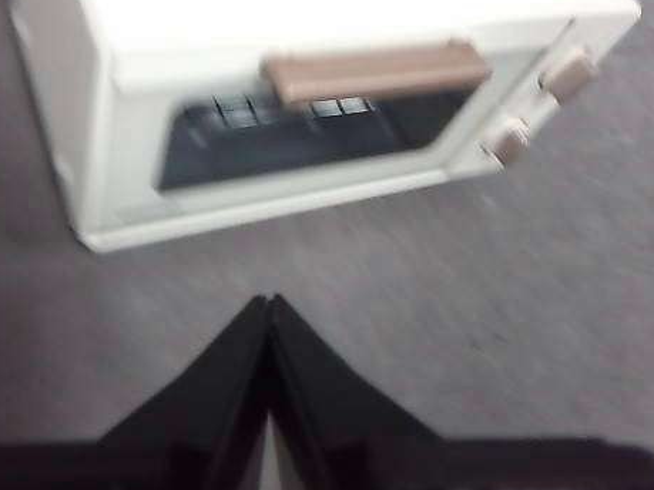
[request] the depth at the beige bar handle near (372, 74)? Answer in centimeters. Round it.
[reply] 34 centimeters.
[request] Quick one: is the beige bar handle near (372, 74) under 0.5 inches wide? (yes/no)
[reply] No.
